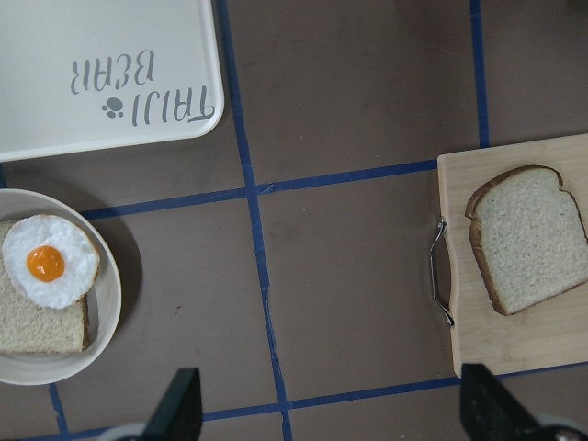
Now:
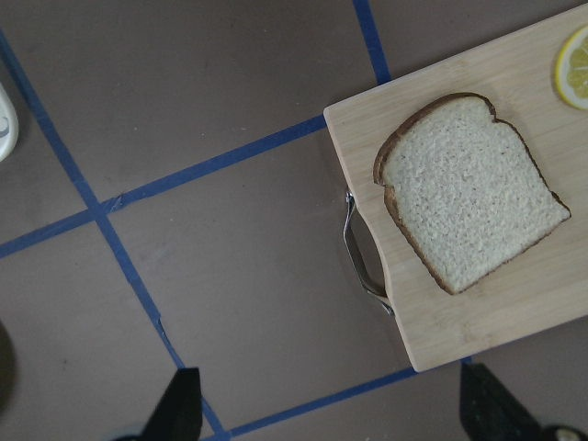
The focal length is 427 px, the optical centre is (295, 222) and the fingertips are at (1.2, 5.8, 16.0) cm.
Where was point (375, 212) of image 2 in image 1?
[460, 238]
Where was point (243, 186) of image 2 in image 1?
[365, 197]
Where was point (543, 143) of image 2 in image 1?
out of view
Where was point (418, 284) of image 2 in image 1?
[478, 303]
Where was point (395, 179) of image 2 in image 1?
[483, 215]
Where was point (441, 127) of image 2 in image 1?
[523, 185]
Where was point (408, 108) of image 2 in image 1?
[500, 168]
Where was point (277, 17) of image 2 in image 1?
[423, 87]
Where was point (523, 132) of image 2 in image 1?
[578, 203]
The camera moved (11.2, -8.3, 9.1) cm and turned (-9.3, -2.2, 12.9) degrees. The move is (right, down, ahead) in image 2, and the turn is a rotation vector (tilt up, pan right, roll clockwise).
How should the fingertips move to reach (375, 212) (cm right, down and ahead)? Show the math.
Same point in image 1: (460, 238)
Lens distortion: small
Corrected for the turn = (460, 238) rotated by (9.3, 2.2, -12.9) degrees = (473, 128)
Disparity in x = 473 - 375 = 98 px
Pixels from centre = 473 - 295 = 178 px
Depth = (focal length * move right - pixels from centre * move ahead) / disparity = (427 * 11.2 - 178 * 9.1) / 98 = (4782.4 - 1619.8) / 98 = 3162.6 / 98 = 32.3 cm
Right of the camera = (x - centre x) * depth / focal length = (375 - 295) * 32.3 / 427 = 6.1 cm
Down from the camera = (y - centre y) * depth / focal length = (212 - 222) * 32.3 / 427 = -0.8 cm
Offset = (right, down, depth) - fingertips = (6.1, -0.8, 32.3) - (1.2, 5.8, 16.0) = (4.9, -6.6, 16.3) cm
Would the fingertips close on that exact spot? no
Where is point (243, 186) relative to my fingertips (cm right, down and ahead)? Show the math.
Same point in image 1: (365, 197)
Lens distortion: small
Corrected for the turn = (365, 197) rotated by (9.3, 2.2, -12.9) degrees = (368, 109)
Disparity in x = 368 - 243 = 125 px
Pixels from centre = 368 - 295 = 73 px
Depth = (focal length * move right - pixels from centre * move ahead) / disparity = (427 * 11.2 - 73 * 9.1) / 125 = (4782.4 - 664.3) / 125 = 4118.1 / 125 = 32.9 cm
Right of the camera = (x - centre x) * depth / focal length = (243 - 295) * 32.9 / 427 = -4.0 cm
Down from the camera = (y - centre y) * depth / focal length = (186 - 222) * 32.9 / 427 = -2.8 cm
Offset = (right, down, depth) - fingertips = (-4.0, -2.8, 32.9) - (1.2, 5.8, 16.0) = (-5.2, -8.6, 16.9) cm
Would the fingertips close on that exact spot? no
